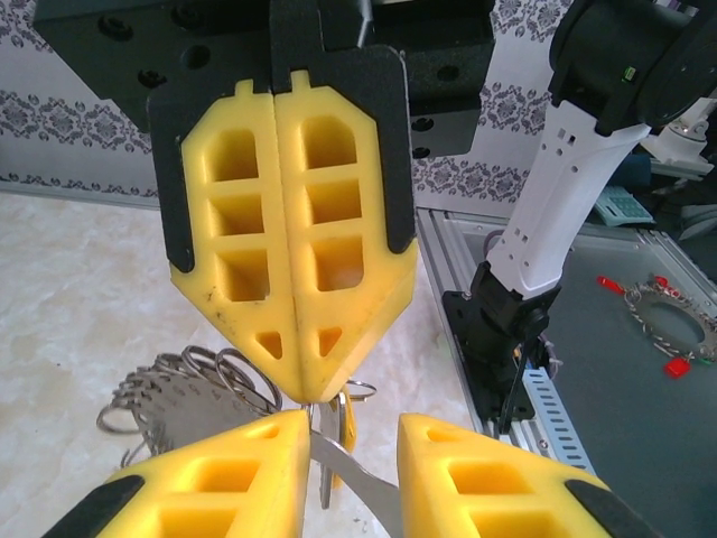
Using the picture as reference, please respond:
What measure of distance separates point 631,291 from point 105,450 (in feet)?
2.587

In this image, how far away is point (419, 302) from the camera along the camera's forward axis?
2.050 feet

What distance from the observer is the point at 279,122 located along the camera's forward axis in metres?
0.087

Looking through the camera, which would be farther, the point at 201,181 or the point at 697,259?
the point at 697,259

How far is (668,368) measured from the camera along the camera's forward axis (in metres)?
0.626

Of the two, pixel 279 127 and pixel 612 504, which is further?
pixel 279 127

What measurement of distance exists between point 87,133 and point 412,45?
0.699 meters

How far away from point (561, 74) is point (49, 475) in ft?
1.732

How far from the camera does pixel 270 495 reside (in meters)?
0.060

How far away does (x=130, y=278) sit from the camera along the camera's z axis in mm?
548

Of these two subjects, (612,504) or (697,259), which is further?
(697,259)

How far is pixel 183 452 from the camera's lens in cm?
7.3

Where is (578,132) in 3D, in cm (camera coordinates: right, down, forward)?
(17.8, -11.0, 34.3)

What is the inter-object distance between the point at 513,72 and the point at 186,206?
0.685 m

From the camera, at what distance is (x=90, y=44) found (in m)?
0.096

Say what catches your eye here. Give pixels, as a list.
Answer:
- thin silver blade (353, 482)
- small yellow-headed key (348, 432)

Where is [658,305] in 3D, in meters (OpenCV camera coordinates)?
(0.517, 0.055, 0.734)

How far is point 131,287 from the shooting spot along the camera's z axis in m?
0.537
